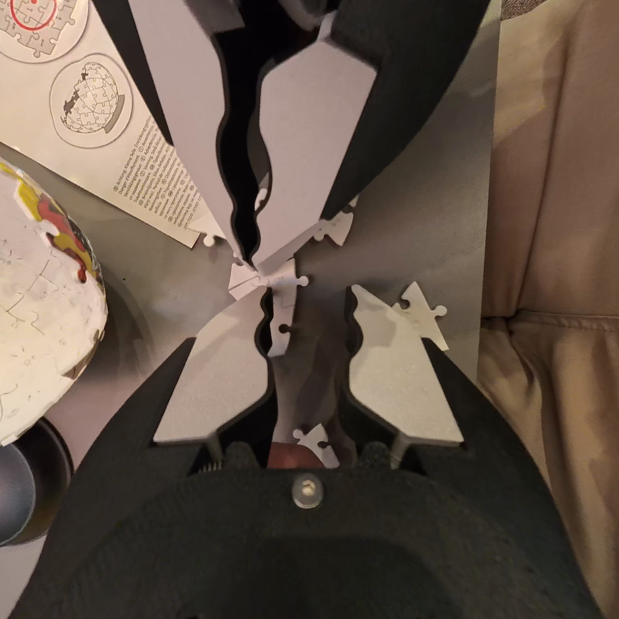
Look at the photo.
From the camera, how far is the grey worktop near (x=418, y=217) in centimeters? Roughly 14.1 centimeters.
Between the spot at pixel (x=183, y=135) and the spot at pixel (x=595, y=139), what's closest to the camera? The spot at pixel (x=183, y=135).
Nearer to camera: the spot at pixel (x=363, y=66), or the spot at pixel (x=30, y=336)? The spot at pixel (x=363, y=66).
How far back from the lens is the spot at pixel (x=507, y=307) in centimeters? Roughly 20.1 centimeters.
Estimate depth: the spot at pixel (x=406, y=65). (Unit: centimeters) Roughly 5.0 centimeters.
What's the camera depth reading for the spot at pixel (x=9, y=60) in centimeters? Roughly 14.7 centimeters.
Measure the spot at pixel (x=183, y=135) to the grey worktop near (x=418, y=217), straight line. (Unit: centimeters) Roughly 11.6 centimeters.
